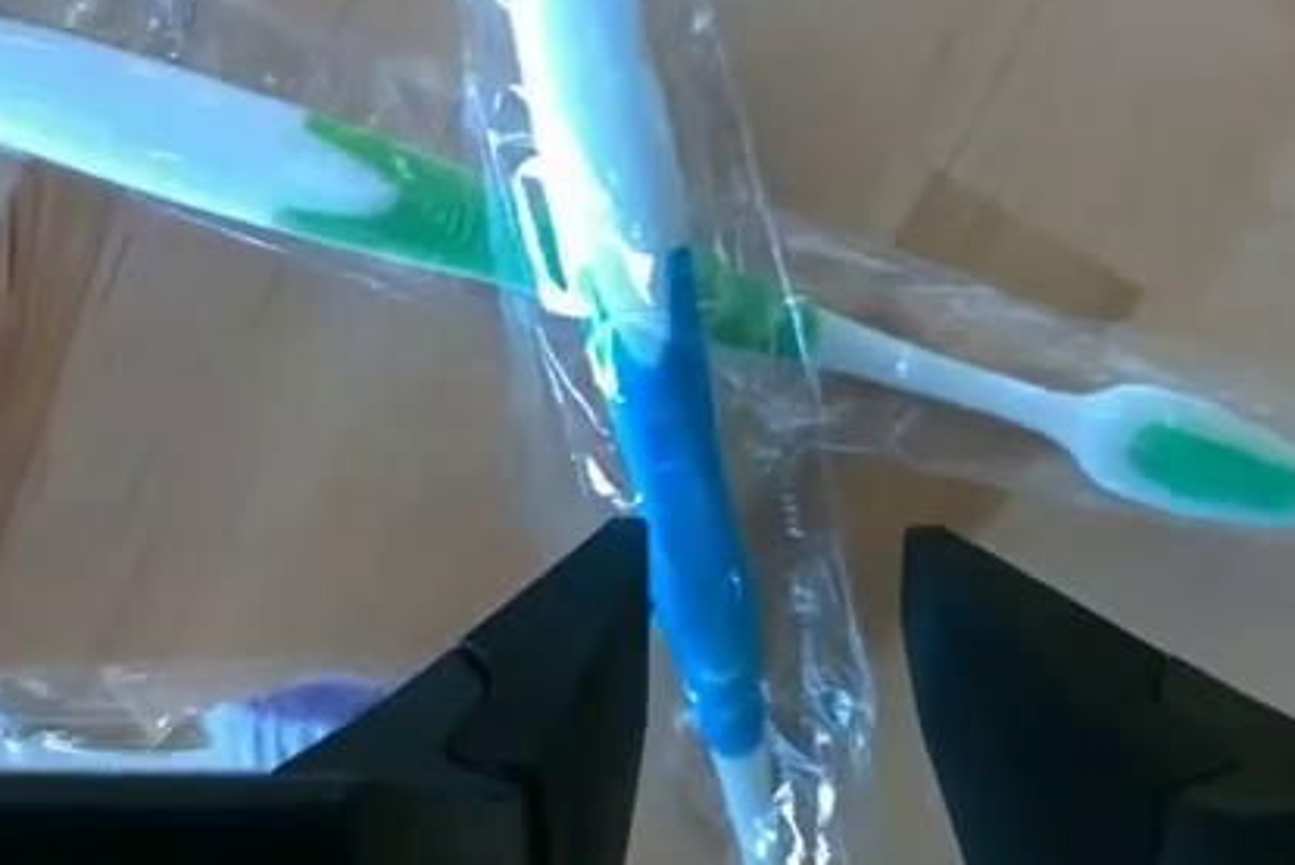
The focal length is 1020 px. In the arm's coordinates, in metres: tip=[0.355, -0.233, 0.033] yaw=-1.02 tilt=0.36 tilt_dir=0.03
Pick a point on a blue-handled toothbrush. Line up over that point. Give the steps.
Blue-handled toothbrush: pixel (669, 423)
Where the gripper would land: (761, 568)
Offset right in the image ≈ -0.012 m
Offset up in the image ≈ 0.017 m
Image right, in the arm's axes = (cos(yaw), sin(yaw)) = (cos(-1.02), sin(-1.02)) = (0.523, -0.852)
Image up, in the arm's axes = (-sin(yaw), cos(yaw)) = (0.852, 0.523)
Move = offset right × image right + offset up × image up = -0.012 × (0.523, -0.852) + 0.017 × (0.852, 0.523) = (0.008, 0.019) m
New position = tip + move = (0.355, -0.233) + (0.008, 0.019) = (0.363, -0.214) m
Length of the move = √(0.008² + 0.019²) = 0.021 m
Lined up already (within 0.02 m)? 0.021 ≥ 0.02, so no
